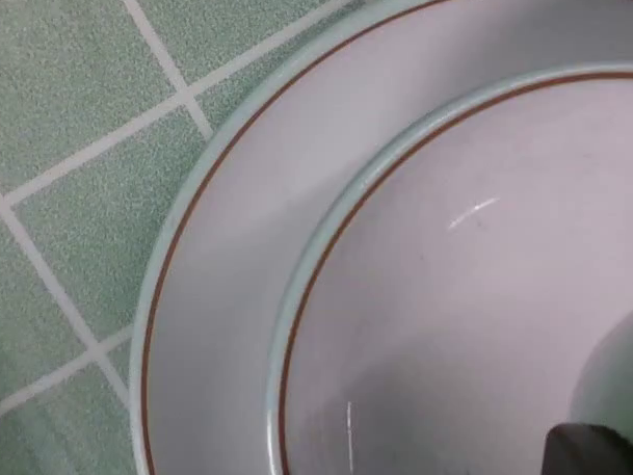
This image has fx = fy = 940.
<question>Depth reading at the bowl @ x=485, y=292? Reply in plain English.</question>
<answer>In this image, the depth of the bowl @ x=485, y=292 is roughly 20.9 cm.</answer>
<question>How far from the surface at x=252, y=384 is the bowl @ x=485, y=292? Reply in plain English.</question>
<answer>The straight-line distance between the bowl @ x=485, y=292 and the surface at x=252, y=384 is 5.5 cm.</answer>
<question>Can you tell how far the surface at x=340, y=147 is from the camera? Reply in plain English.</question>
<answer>Along the camera's viewing axis, the surface at x=340, y=147 is 20.1 cm out.</answer>
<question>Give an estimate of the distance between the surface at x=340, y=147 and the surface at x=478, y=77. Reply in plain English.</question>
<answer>The estimated distance from the surface at x=478, y=77 to the surface at x=340, y=147 is 3.4 cm.</answer>
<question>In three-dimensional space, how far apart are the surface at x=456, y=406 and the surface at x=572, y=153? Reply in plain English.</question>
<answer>From the surface at x=456, y=406 to the surface at x=572, y=153 it is 6.1 cm.</answer>
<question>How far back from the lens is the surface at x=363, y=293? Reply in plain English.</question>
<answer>The picture puts the surface at x=363, y=293 at a depth of 19.7 cm.</answer>
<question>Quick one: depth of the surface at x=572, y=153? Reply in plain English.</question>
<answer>The surface at x=572, y=153 has a depth from the camera of 20.4 cm.</answer>
